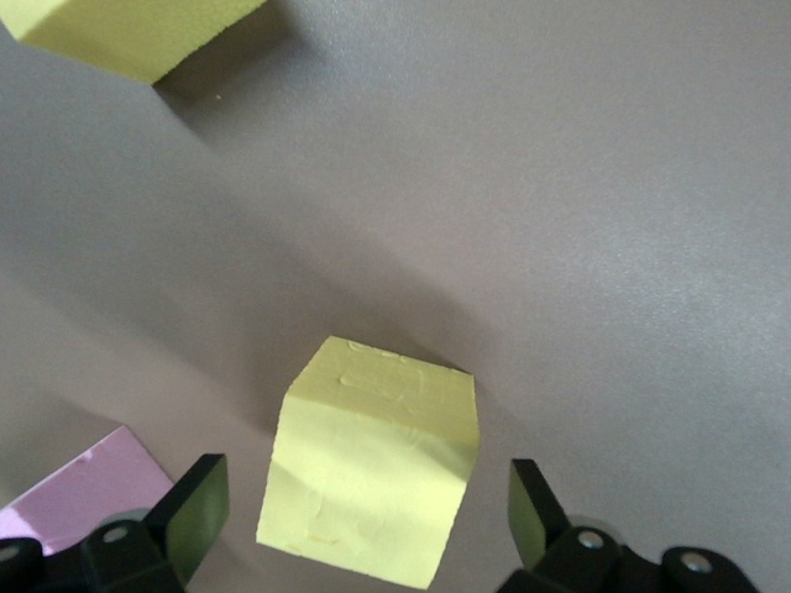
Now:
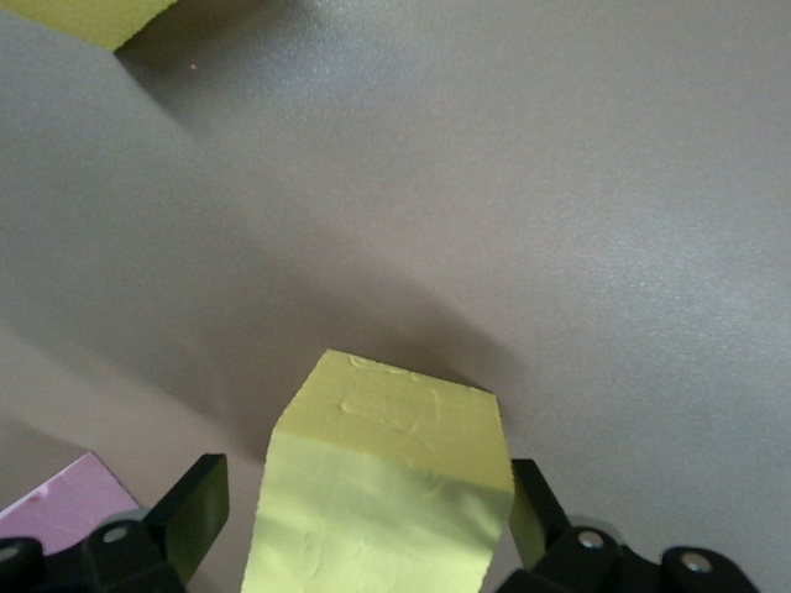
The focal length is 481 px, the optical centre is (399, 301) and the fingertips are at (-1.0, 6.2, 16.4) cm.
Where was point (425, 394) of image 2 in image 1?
[412, 373]
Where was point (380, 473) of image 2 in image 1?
[370, 430]
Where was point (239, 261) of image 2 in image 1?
[254, 260]
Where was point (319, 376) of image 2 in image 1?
[322, 356]
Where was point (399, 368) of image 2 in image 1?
[391, 352]
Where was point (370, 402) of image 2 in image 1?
[364, 377]
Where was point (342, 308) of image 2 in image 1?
[343, 300]
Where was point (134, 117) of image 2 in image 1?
[167, 139]
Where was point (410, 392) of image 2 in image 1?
[399, 371]
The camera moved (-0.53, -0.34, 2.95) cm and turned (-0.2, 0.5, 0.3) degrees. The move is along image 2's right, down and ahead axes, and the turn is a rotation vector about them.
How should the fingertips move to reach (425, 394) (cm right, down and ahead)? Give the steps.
Same point in image 1: (412, 373)
Lens distortion: small
Without the rotation = (412, 373) rotated by (0.2, -0.5, -0.3) degrees = (408, 371)
Parallax in y = 371 - 394 = -23 px
Pixels from centre = 371 - 301 = 70 px
Depth = (focal length × move down - pixels from centre × move ahead) / parallax = (481 × (-0.34) - 70 × 2.95) / (-23) = (-163.54 - 206.5) / (-23) = -370.04 / (-23) = 16.1 cm
Right of the camera = (x - centre x) × depth / focal length = (425 - 399) × 16.1 / 481 = 0.9 cm
Down from the camera = (y - centre y) × depth / focal length = (394 - 301) × 16.1 / 481 = 3.1 cm
From the fingertips = (right, down, depth) - fingertips = (0.9, 3.1, 16.1) - (-1.0, 6.2, 16.4) = (1.9, -3.1, -0.3) cm
Between the fingers? no
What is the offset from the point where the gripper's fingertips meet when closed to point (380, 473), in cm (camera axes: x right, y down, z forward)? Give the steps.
Same point in image 1: (370, 430)
Lens distortion: small
Without the rotation = (370, 430) rotated by (0.2, -0.5, -0.3) degrees = (366, 428)
Parallax in y = 428 - 473 = -45 px
Pixels from centre = 428 - 301 = 127 px
Depth = (focal length × move down - pixels from centre × move ahead) / parallax = (481 × (-0.34) - 127 × 2.95) / (-45) = (-163.54 - 374.65) / (-45) = -538.19 / (-45) = 12.0 cm
Right of the camera = (x - centre x) × depth / focal length = (380 - 399) × 12.0 / 481 = -0.5 cm
Down from the camera = (y - centre y) × depth / focal length = (473 - 301) × 12.0 / 481 = 4.3 cm
From the fingertips = (right, down, depth) - fingertips = (-0.5, 4.3, 12.0) - (-1.0, 6.2, 16.4) = (0.5, -1.9, -4.4) cm
Between the fingers? no
